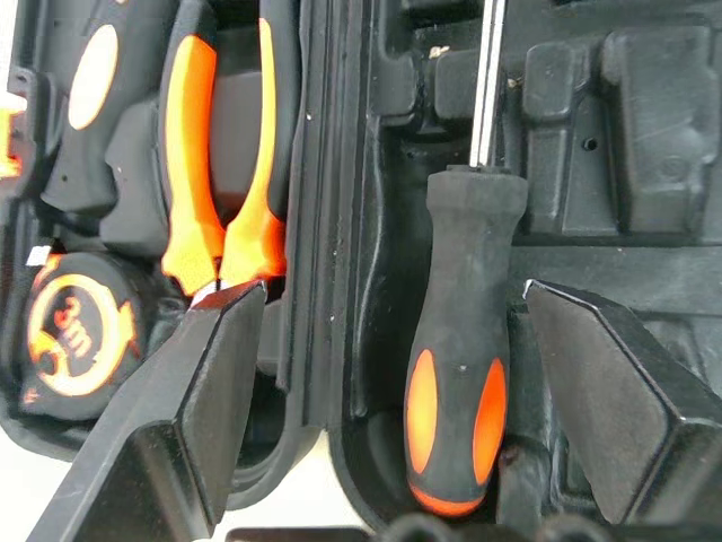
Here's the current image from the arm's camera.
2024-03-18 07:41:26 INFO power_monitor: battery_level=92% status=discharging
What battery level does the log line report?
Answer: 92%
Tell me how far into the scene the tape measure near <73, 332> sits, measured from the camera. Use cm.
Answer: 15.0cm
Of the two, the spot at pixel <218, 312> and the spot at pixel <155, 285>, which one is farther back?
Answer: The spot at pixel <155, 285>
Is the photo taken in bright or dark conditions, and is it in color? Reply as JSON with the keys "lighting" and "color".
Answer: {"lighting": "bright", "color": true}
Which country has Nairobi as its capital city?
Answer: Nairobi is the capital city of Kenya.
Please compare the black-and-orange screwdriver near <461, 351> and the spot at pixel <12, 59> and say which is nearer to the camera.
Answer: The black-and-orange screwdriver near <461, 351>
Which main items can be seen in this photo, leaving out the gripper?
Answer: The photo shows an open black tool case, a screwdriver, a tape measure, and other tools with black and orange handles.
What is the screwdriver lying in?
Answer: The screwdriver is lying in the right half of an open black molded case.
